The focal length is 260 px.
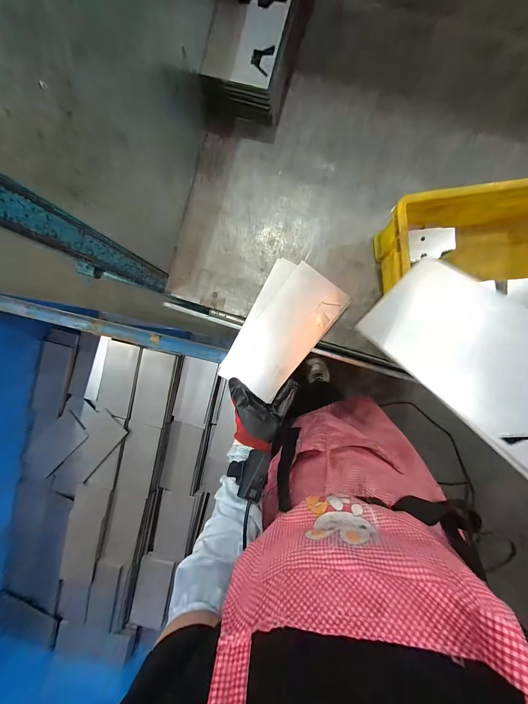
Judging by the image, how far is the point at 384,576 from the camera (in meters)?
0.198

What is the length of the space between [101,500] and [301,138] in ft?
4.360

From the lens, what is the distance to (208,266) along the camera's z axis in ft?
1.778

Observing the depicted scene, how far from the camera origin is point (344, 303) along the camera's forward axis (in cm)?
50.9

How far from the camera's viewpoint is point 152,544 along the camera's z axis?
1005 millimetres

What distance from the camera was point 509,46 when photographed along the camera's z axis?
0.462 m

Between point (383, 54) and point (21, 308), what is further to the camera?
point (21, 308)

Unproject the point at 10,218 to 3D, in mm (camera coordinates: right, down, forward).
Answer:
(-229, -120, 237)

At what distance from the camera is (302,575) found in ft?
0.685

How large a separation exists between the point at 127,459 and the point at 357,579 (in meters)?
0.959

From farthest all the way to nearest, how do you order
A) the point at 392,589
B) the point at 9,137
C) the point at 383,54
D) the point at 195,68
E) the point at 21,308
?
the point at 21,308, the point at 383,54, the point at 195,68, the point at 9,137, the point at 392,589

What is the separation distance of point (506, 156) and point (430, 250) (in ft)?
0.802

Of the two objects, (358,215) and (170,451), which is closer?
(358,215)

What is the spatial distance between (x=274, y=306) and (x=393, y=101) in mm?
460

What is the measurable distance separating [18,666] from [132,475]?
0.742m

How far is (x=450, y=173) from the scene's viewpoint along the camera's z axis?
51.5 centimetres

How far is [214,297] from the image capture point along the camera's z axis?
54.2cm

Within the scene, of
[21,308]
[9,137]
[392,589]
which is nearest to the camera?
[392,589]

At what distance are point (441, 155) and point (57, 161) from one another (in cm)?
63.8

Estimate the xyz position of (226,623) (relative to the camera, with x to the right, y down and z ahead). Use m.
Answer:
(-0.028, 0.204, 0.197)

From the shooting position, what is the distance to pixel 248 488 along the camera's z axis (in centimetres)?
37.9

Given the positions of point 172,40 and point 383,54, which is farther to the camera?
point 383,54

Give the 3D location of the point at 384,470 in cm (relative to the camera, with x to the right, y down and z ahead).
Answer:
(19.4, 19.0, 42.3)
